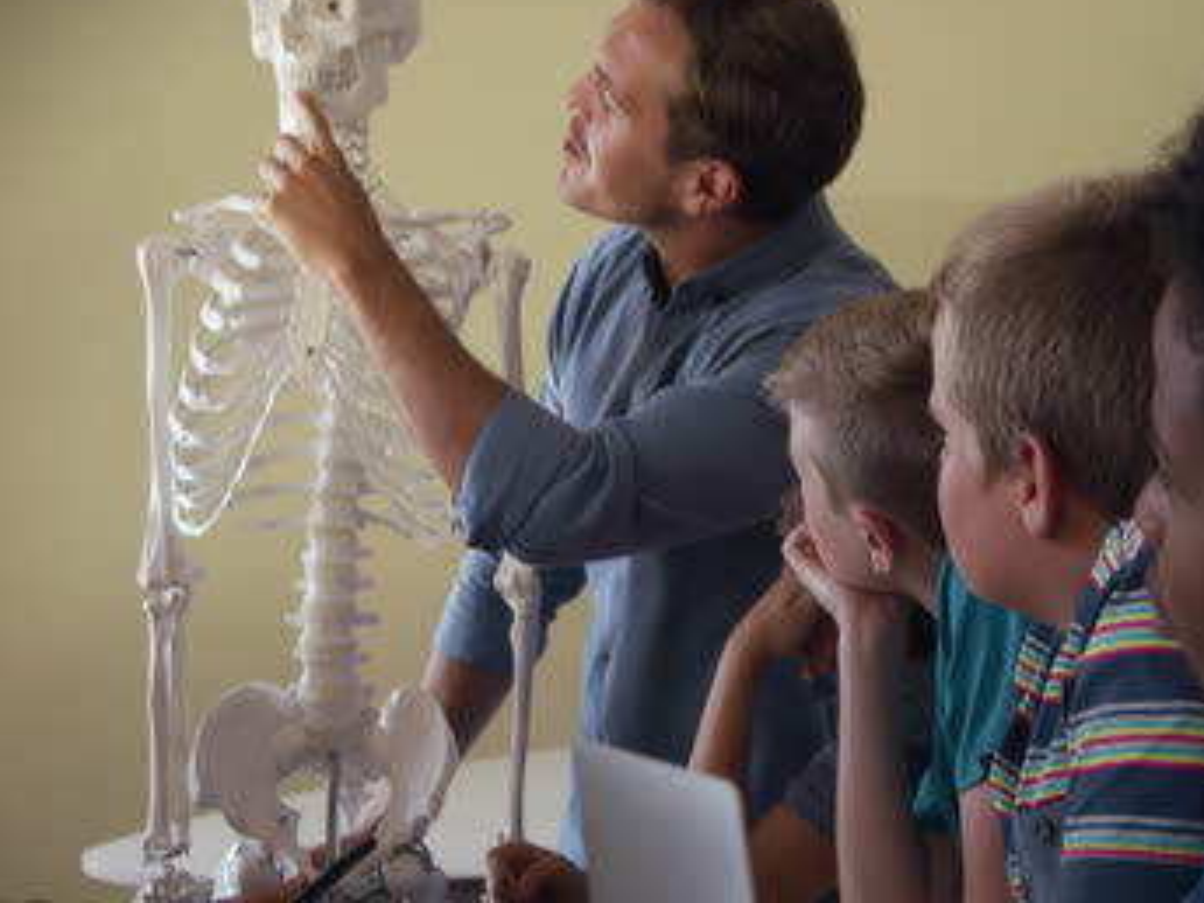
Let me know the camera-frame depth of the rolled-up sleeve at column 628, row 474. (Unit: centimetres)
Close to 234.4 centimetres.
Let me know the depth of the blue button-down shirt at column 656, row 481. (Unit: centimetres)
Close to 236.0 centimetres.
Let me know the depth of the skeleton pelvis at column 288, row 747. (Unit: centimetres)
Close to 256.5 centimetres.
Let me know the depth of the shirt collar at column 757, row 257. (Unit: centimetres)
Close to 254.5 centimetres.
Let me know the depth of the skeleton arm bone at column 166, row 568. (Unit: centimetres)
Close to 264.6 centimetres.
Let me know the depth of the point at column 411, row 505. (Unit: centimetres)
Close to 269.8 centimetres.
